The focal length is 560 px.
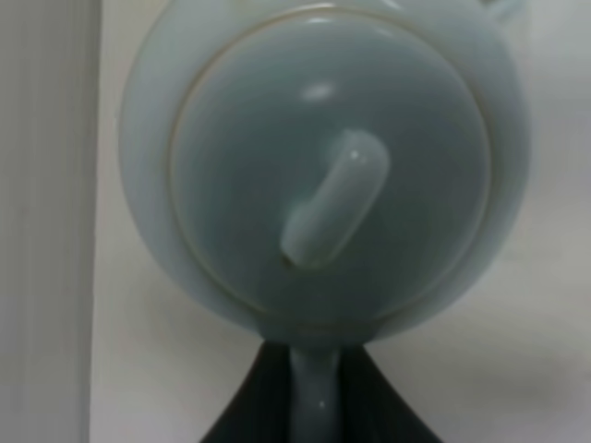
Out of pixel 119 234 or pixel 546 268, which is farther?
pixel 119 234

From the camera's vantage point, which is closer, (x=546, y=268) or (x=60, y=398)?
(x=546, y=268)

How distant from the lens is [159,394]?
0.859ft

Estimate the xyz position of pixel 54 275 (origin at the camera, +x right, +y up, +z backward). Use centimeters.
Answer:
(-12.4, -2.9, -29.3)

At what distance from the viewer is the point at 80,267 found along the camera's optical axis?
0.971 feet

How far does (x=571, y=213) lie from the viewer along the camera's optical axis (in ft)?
0.59

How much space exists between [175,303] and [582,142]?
177 mm

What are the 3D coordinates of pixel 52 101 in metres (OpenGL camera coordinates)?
(-0.128, 0.062, -0.299)

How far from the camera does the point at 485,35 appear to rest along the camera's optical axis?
0.608 ft

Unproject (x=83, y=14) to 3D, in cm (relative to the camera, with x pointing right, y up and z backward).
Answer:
(-11.4, 11.1, -30.7)

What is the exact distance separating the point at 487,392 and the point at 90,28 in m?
0.26

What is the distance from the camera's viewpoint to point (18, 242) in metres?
0.29

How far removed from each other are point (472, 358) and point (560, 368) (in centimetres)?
2.7

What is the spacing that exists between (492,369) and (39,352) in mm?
217

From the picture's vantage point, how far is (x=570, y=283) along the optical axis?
7.07 inches

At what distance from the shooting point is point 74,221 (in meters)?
0.30

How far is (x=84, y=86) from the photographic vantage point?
30.5 cm

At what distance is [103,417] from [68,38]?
199mm

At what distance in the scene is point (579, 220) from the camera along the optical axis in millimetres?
179

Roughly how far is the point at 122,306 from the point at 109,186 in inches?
2.46

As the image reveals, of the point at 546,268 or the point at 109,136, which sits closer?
the point at 546,268
